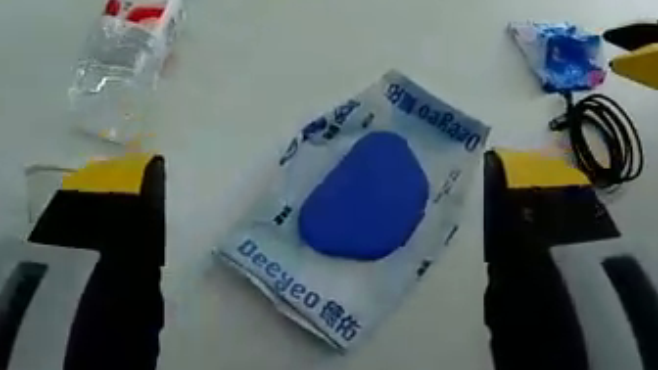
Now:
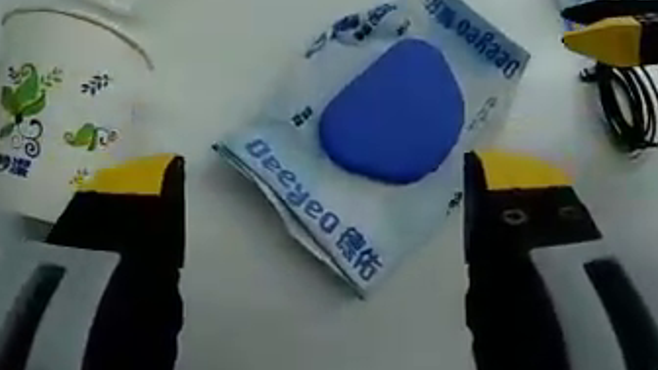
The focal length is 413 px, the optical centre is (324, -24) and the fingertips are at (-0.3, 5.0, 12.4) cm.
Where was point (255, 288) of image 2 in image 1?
[249, 364]
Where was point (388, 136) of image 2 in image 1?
[360, 220]
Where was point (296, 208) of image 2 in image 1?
[283, 292]
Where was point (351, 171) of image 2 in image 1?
[329, 254]
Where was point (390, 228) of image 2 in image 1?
[366, 297]
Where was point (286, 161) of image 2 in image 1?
[272, 254]
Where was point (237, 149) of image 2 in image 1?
[230, 252]
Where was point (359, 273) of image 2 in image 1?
[341, 335]
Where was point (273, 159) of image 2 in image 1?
[260, 255]
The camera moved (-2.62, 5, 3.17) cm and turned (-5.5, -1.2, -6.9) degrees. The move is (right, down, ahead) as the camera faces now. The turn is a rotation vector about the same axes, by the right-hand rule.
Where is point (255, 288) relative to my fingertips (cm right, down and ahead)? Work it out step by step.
Match in image 1: (249, 364)
Lens distortion: too large to triangulate
Estimated depth ≈ 14.6 cm
Right of the camera ≈ -3.1 cm
Down from the camera ≈ 14.2 cm
Offset = (right, down, depth) − fingertips = (-3.1, 14.2, 14.6) − (-0.3, 5.0, 12.4) = (-2.8, 9.2, 2.2) cm
Is that point where the fingertips would close? no
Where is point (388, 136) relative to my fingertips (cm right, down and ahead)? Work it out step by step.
Match in image 1: (360, 220)
Lens distortion: too large to triangulate
Estimated depth ≈ 21.6 cm
Right of the camera ≈ 3.6 cm
Down from the camera ≈ 8.9 cm
Offset = (right, down, depth) − fingertips = (3.6, 8.9, 21.6) − (-0.3, 5.0, 12.4) = (3.9, 3.9, 9.2) cm
Is that point where the fingertips would close? no
